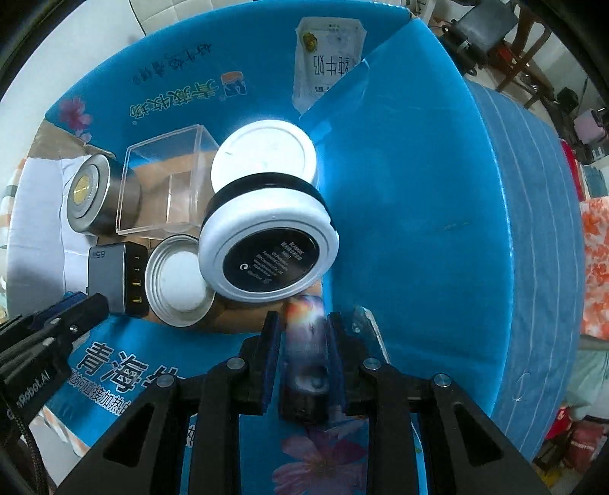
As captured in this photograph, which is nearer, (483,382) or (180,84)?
(483,382)

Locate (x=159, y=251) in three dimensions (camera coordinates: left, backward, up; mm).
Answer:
(93, -134, 5)

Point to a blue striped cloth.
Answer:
(533, 228)

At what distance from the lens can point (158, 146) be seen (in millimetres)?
157

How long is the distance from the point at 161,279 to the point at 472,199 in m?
0.17

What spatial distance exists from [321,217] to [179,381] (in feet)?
0.27

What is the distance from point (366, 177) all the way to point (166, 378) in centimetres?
12.5

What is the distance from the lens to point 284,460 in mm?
75

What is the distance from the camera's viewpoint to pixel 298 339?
113mm

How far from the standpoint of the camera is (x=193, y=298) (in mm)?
132

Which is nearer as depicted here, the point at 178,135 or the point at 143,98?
the point at 143,98

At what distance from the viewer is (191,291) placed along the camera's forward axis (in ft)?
0.43

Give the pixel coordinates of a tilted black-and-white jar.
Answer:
(268, 248)

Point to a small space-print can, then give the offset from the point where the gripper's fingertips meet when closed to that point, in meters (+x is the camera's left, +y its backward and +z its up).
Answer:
[306,342], offset (-0.001, 0.018, -0.005)

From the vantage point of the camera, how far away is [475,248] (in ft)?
0.20

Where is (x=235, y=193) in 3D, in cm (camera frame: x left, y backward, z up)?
(2.5, -8.6, 2.5)

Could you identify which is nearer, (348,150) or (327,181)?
(348,150)

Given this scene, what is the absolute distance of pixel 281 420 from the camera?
92mm

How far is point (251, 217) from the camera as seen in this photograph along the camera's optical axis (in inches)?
3.31

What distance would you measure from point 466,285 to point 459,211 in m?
0.03
